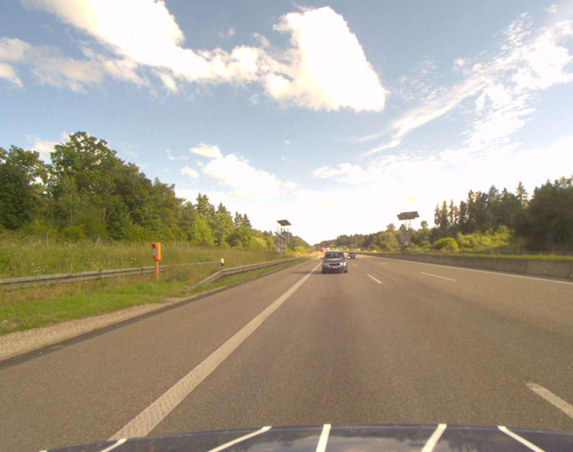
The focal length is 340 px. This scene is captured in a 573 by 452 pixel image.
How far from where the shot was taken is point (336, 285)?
52.7 ft

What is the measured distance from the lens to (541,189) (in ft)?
152

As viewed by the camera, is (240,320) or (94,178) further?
(94,178)

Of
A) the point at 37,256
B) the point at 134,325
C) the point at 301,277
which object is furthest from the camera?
the point at 301,277

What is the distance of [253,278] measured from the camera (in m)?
21.9

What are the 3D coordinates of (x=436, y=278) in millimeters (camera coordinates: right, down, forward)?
(8080, 2804, 17050)

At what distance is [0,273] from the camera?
13307 mm

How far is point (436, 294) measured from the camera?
11462 mm

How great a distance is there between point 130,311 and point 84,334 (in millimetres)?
2458

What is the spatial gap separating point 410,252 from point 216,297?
3911 cm

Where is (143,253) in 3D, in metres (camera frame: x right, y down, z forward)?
(-8.66, 1.81, 22.51)

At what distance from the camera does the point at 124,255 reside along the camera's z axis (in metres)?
21.4

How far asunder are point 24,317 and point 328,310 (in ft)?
24.1

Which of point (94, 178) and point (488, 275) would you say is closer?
point (488, 275)

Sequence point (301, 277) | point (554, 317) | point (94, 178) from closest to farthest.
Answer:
1. point (554, 317)
2. point (301, 277)
3. point (94, 178)

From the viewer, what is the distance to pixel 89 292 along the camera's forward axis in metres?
12.0

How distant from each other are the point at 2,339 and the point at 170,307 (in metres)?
4.39

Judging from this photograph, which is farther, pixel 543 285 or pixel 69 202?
pixel 69 202

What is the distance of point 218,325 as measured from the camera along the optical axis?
26.5 ft

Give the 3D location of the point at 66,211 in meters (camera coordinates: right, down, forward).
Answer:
(-32.52, -1.87, 56.52)

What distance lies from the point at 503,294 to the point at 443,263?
2196cm

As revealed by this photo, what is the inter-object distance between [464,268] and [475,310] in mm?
17999

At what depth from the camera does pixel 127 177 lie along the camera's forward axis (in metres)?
71.5
